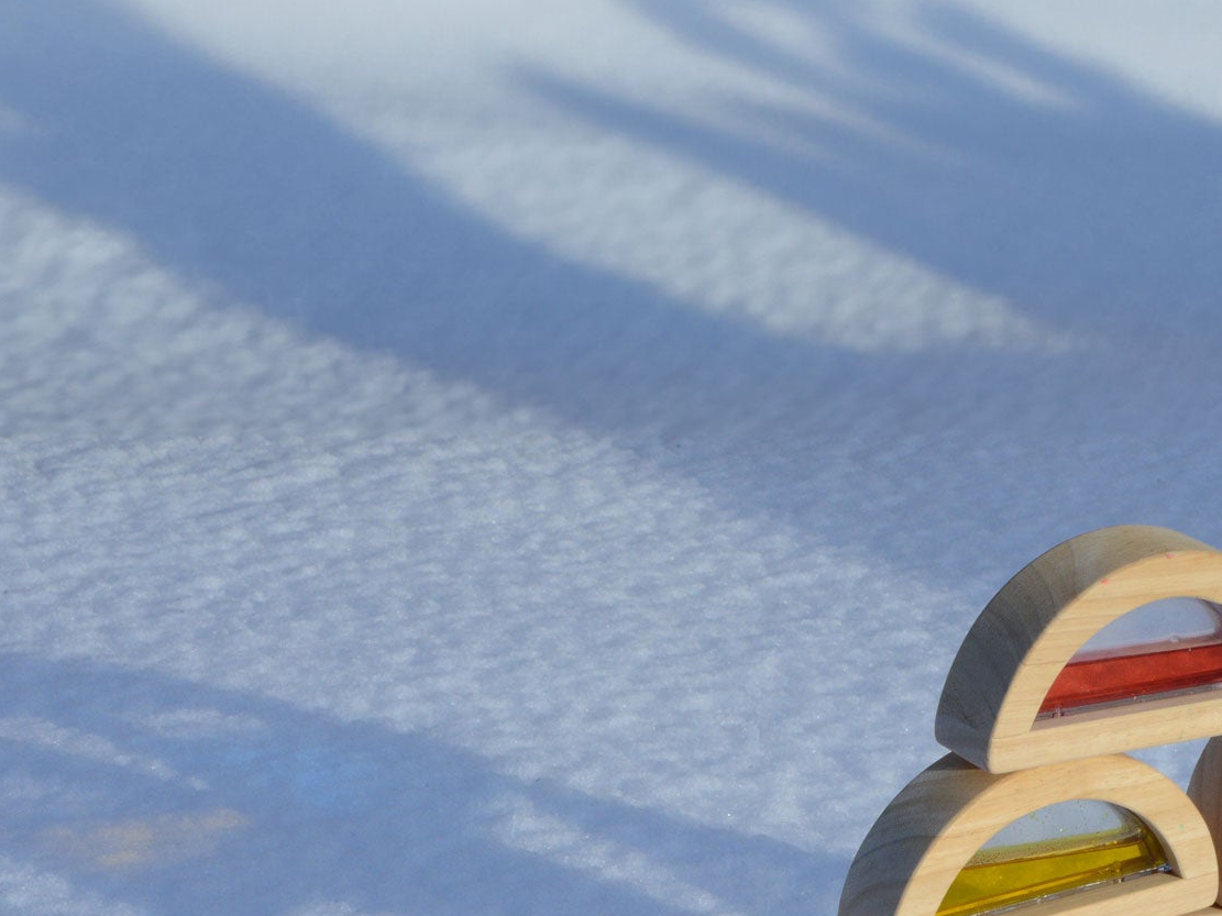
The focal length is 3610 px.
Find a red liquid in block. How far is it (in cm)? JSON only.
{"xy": [1156, 671], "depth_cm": 94.1}
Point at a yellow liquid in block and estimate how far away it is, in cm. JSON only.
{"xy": [1048, 869], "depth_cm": 95.9}
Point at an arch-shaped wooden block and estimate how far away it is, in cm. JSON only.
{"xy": [1079, 615], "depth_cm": 90.8}
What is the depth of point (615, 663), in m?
1.371
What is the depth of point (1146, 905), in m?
0.962
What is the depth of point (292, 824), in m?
1.219
